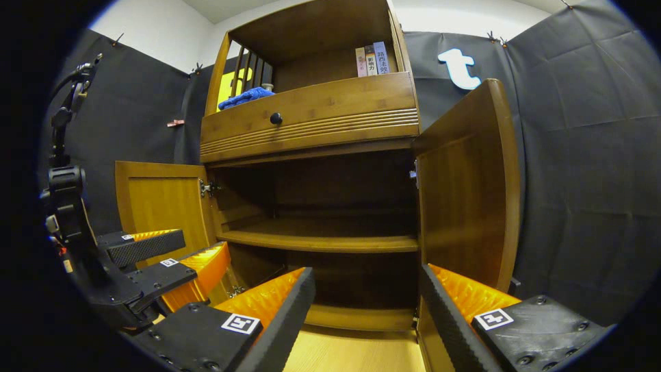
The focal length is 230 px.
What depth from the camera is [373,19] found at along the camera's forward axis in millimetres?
526

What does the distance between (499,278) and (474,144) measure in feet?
0.36

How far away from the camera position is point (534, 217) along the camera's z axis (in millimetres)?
684

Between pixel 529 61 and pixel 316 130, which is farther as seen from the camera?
pixel 529 61

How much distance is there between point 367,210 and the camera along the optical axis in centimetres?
80.2

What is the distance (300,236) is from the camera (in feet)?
1.82

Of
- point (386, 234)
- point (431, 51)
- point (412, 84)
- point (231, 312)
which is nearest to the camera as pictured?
point (231, 312)

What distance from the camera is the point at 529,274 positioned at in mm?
663

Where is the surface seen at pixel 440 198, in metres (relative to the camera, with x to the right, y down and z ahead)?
(0.133, 0.019, 0.242)

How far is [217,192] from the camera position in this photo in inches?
23.46

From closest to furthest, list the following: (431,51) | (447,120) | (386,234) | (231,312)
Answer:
(231,312) < (447,120) < (386,234) < (431,51)

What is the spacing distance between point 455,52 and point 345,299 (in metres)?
1.30

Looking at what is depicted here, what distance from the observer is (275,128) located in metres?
0.45

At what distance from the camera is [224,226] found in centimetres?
61.0

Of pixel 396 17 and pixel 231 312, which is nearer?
pixel 231 312

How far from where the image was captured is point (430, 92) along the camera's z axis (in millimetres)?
818

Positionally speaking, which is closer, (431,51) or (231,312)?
(231,312)

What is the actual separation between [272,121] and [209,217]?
14.14 inches

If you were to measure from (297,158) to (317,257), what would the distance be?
0.57 metres

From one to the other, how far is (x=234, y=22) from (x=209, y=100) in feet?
3.95

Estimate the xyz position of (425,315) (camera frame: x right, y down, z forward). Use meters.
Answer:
(0.171, 0.293, 0.328)

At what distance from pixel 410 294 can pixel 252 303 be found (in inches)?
26.80

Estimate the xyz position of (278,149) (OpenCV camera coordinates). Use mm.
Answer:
(-112, -86, 453)
